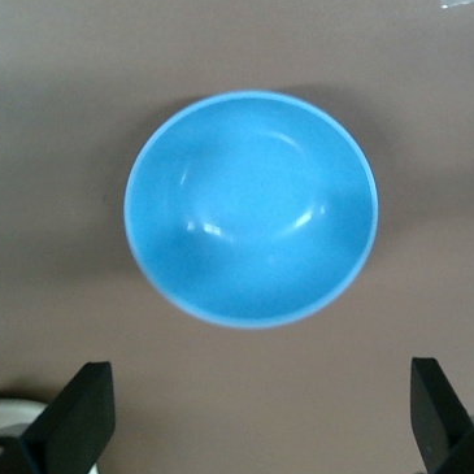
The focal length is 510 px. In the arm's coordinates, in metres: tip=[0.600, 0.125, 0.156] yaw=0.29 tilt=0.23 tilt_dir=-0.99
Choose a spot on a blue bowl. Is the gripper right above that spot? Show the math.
Blue bowl: at (253, 203)
Where the gripper would land: (261, 199)
Gap right in the picture ≈ -0.006 m
Gap up in the picture ≈ -0.002 m
Picture right, in the arm's axes = (cos(yaw), sin(yaw)) = (cos(0.29), sin(0.29)) = (0.958, 0.286)
Picture up, in the arm's axes = (-sin(yaw), cos(yaw)) = (-0.286, 0.958)
Move = gap right * picture right + gap up * picture up = -0.006 * (0.958, 0.286) + (-0.002) * (-0.286, 0.958) = (-0.005, -0.004) m
Goal = tip + move = (0.600, 0.125) + (-0.005, -0.004) = (0.595, 0.121) m
Length of the move = sqrt((-0.005)^2 + (-0.004)^2) = 0.006 m
Lined up (within 0.02 m)? 0.006 < 0.02, so yes
